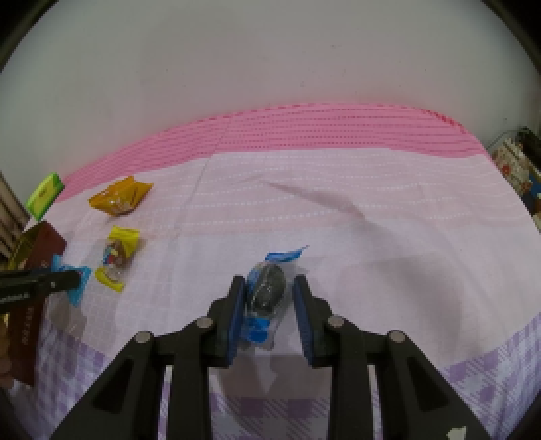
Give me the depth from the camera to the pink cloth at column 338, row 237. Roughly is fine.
14 centimeters
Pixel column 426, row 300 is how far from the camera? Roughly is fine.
10 centimeters
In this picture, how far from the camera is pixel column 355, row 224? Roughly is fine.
14 centimeters
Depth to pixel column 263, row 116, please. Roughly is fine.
30 centimeters
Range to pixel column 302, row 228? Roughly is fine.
15 centimeters
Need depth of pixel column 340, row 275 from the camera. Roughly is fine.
12 centimeters
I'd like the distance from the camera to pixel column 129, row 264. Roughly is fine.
15 centimeters
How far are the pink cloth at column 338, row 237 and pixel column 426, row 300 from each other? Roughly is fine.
8 centimeters
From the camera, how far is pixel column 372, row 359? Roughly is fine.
6 centimeters
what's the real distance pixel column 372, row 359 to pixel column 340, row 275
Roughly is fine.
6 centimeters
